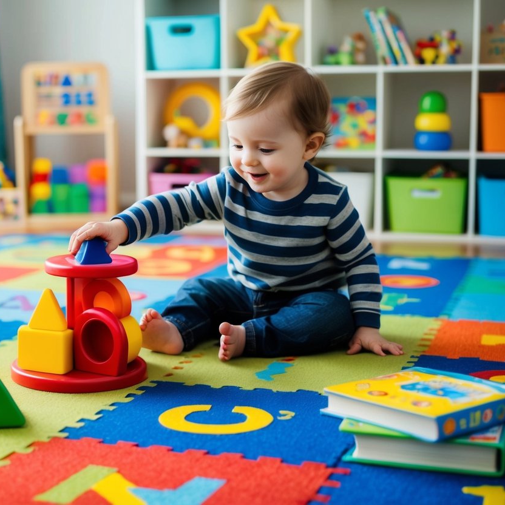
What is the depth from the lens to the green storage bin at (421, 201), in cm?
275.4
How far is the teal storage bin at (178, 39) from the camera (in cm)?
291.0
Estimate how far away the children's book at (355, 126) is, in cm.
287.7
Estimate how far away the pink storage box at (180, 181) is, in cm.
298.8
